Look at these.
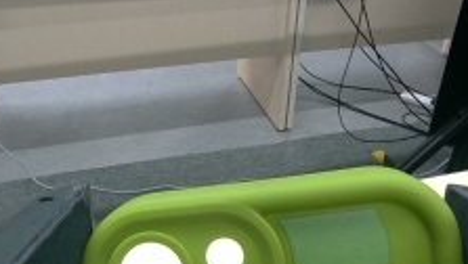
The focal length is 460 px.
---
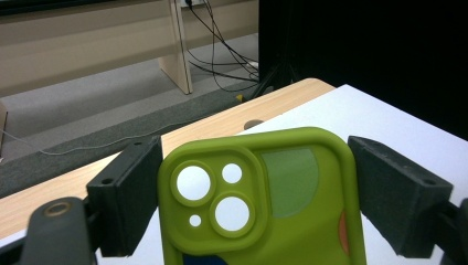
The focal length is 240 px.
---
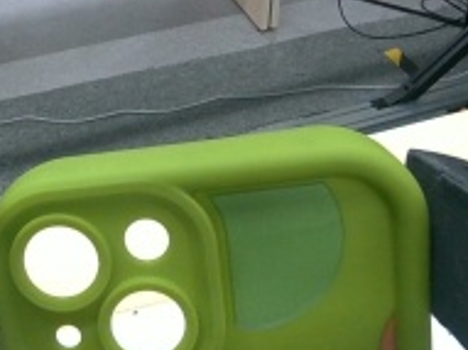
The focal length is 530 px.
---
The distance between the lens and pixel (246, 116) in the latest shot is 1.42 metres.
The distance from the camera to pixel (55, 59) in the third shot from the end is 1.53 metres.
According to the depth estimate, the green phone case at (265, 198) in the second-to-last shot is 0.09 metres from the camera.
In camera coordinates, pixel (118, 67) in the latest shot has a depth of 1.58 metres.
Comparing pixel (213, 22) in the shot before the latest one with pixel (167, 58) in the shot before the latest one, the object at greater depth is pixel (167, 58) in the shot before the latest one.
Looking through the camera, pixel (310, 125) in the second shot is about 0.45 metres away.
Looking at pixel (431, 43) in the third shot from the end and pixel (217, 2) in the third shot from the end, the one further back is pixel (431, 43) in the third shot from the end.
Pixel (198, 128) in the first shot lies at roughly 1.88 metres from the camera.
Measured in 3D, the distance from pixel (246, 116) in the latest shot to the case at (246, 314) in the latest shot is 1.34 metres.
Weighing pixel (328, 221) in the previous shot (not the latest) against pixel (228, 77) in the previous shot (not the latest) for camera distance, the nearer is pixel (328, 221) in the previous shot (not the latest).
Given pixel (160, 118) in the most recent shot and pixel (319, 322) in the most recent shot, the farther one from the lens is pixel (160, 118) in the most recent shot.
